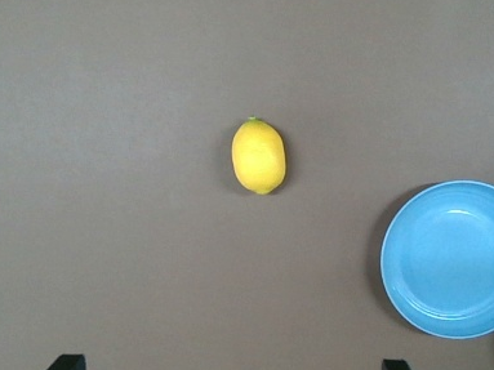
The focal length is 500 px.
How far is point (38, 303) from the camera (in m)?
0.649
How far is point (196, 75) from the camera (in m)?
0.624
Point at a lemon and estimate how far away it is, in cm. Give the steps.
Location: (257, 143)
Edges: (259, 119), (259, 194)
Span in the image = 194 − 119 = 75 px
Actual span ≈ 8.8 cm
Depth = focal length × actual span ÷ span in the image = 500 × 8.8 ÷ 75 = 58.7 cm
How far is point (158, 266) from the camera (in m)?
0.644
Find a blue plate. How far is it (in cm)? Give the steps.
Location: (461, 246)
Edges: (460, 181), (460, 337)
Span in the image = 337 − 181 = 156 px
Actual span ≈ 19.6 cm
Depth = focal length × actual span ÷ span in the image = 500 × 19.6 ÷ 156 = 62.8 cm
